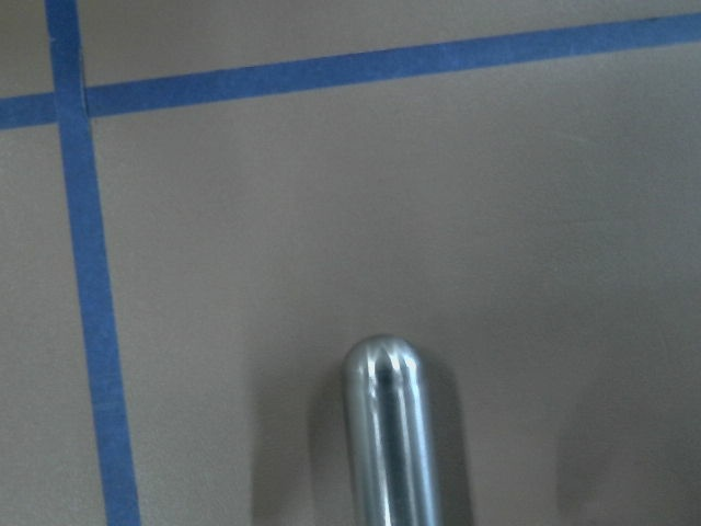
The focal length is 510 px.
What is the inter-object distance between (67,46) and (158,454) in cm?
12.9

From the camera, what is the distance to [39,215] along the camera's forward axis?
15.6 cm

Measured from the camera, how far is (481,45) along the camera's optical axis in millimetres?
163

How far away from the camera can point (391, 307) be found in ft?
0.520

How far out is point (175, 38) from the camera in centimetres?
16.0

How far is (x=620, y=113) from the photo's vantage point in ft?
0.538

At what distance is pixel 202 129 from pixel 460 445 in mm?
127

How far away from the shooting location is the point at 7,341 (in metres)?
0.154

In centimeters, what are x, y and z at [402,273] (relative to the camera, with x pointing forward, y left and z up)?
(15.9, -1.6, -0.2)

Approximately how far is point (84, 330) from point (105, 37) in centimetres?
9.1

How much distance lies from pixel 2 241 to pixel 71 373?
0.046 meters

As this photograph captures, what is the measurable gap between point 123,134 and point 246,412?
0.094m

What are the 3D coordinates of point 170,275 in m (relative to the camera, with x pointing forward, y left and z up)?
(0.157, 0.056, -0.003)

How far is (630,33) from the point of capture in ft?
0.543

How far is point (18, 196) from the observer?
0.512 ft

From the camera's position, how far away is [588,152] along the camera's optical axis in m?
0.163

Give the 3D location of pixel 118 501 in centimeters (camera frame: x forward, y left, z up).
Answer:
(15.3, 7.0, -7.1)

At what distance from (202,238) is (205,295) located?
18 millimetres
